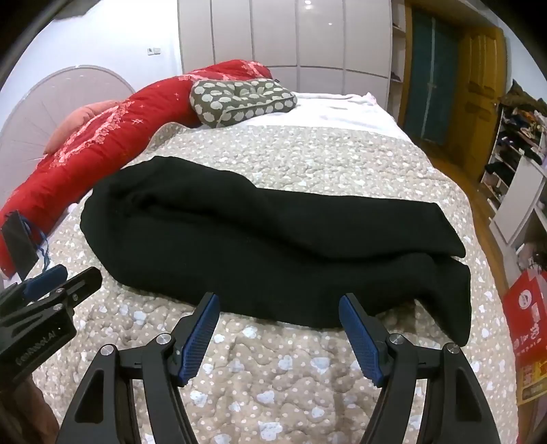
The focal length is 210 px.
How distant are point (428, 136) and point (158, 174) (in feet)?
10.99

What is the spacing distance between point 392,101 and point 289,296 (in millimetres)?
2787

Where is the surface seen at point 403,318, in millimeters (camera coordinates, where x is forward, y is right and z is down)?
(159, 119, 70)

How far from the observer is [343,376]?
0.13m

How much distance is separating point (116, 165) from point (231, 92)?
467 mm

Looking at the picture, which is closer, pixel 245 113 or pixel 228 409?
pixel 228 409

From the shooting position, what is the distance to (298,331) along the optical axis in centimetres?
16.5

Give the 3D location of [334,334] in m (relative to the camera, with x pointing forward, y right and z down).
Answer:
(0.160, 0.049, 0.077)

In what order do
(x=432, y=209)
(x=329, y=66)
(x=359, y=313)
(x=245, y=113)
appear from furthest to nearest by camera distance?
(x=329, y=66) > (x=245, y=113) > (x=432, y=209) > (x=359, y=313)

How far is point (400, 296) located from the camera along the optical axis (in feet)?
0.51

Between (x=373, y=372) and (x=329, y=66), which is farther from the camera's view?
(x=329, y=66)

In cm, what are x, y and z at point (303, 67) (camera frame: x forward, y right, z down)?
(143.1, 26.6, -161.3)

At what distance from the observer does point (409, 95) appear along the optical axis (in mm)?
1780

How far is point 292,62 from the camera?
1.41 m

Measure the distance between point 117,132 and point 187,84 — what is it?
330 mm

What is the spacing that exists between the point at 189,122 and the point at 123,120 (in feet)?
0.79

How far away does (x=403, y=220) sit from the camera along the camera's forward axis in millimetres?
216

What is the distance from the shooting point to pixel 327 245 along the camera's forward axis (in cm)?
20.3

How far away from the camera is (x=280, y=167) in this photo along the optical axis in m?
0.36

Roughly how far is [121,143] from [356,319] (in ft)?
2.14

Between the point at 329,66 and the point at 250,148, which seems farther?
the point at 329,66

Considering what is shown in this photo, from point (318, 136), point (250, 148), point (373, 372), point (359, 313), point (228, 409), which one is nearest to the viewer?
point (373, 372)

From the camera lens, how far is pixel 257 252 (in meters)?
0.21
